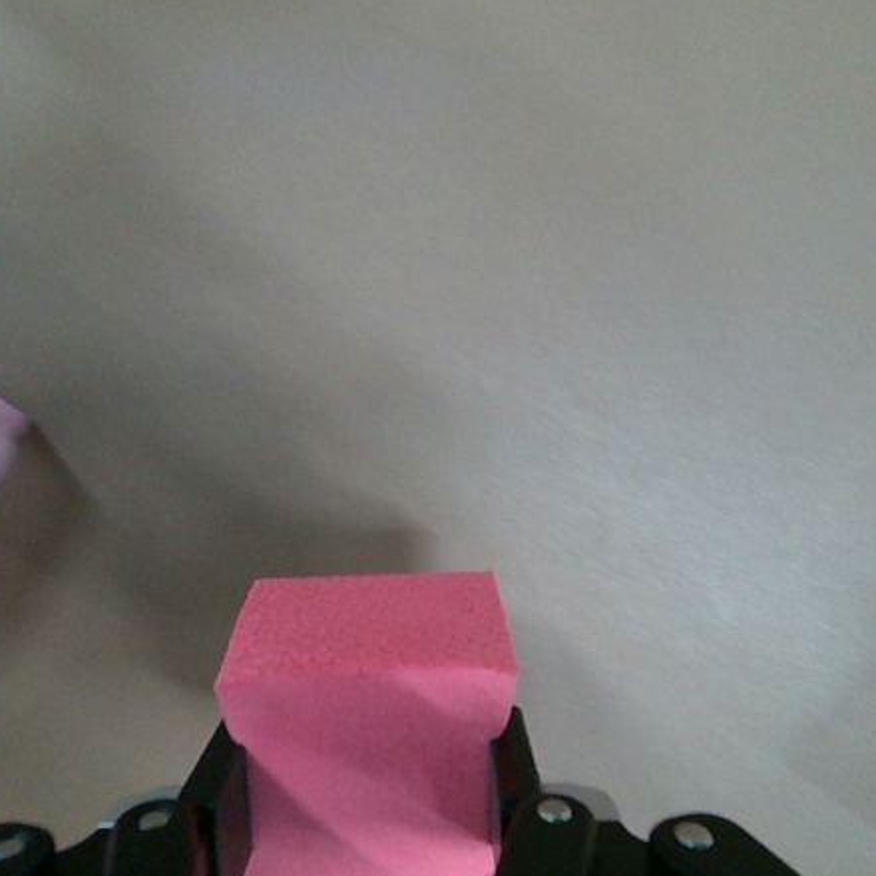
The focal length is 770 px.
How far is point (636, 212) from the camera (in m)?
0.238
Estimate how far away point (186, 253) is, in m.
0.239
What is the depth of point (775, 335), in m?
0.240
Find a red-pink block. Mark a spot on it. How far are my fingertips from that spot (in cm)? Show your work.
Where the fingertips would meet: pixel (373, 743), depth: about 16.4 cm
Red-pink block: pixel (365, 687), depth: about 13.5 cm
Ahead = object depth - fingertip depth = 13.5 - 16.4 = -2.9 cm
Right of the fingertips: about 0.0 cm
Down from the fingertips: about -2.0 cm
Distance = sqrt(ahead^2 + right^2 + down^2) = sqrt((-2.9)^2 + 0.0^2 + (-2.0)^2) = 3.5 cm
